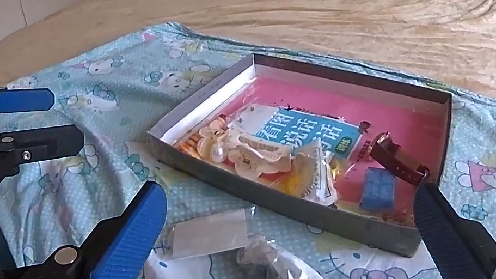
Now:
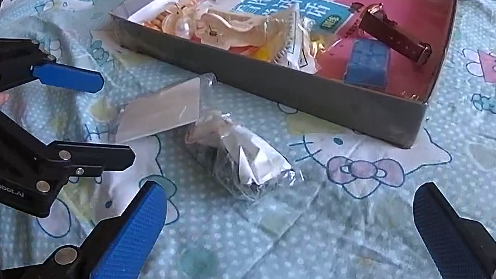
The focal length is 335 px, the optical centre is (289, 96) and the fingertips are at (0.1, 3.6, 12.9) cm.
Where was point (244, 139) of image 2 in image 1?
[289, 263]
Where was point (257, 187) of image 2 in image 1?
out of view
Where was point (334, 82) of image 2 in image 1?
[352, 213]
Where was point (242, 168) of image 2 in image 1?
out of view
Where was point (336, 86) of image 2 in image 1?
[354, 216]
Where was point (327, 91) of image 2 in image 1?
[346, 218]
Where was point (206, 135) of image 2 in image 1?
[256, 259]
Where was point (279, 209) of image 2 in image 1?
out of view
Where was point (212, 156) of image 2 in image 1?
[262, 274]
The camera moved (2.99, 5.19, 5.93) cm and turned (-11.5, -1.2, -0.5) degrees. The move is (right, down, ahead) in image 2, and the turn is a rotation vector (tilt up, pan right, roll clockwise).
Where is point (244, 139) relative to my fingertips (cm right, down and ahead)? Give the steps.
Same point in image 1: (289, 263)
Lens distortion: significant, but it mostly cancels in the depth
Without the rotation = (289, 263) rotated by (11.5, 1.2, 0.5) degrees = (295, 186)
Shift in x = 295 − 244 = 51 px
Pixels from centre = 295 − 289 = 6 px
Depth = (focal length × move right − pixels from centre × move ahead) / shift = (335 × 2.99 − 6 × 5.93) / 51 = (1001.65 − 35.58) / 51 = 966.07 / 51 = 18.9 cm
Right of the camera = (x − centre x) × depth / focal length = (244 − 289) × 18.9 / 335 = -2.5 cm
Down from the camera = (y − centre y) × depth / focal length = (139 − 96) × 18.9 / 335 = 2.4 cm
From the fingertips = (right, down, depth) − fingertips = (-2.5, 2.4, 18.9) − (0.1, 3.6, 12.9) = (-2.6, -1.2, 6.0) cm
If I closed now, would that point be between the fingertips? no
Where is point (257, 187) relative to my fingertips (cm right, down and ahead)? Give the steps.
Same point in image 1: out of view, so can't triangulate
Depth ≈ 17.1 cm
Right of the camera ≈ -1.7 cm
Down from the camera ≈ 4.8 cm
From the fingertips = (right, down, depth) − fingertips = (-1.7, 4.8, 17.1) − (0.1, 3.6, 12.9) = (-1.8, 1.2, 4.2) cm
If I closed now, would that point be between the fingertips? no
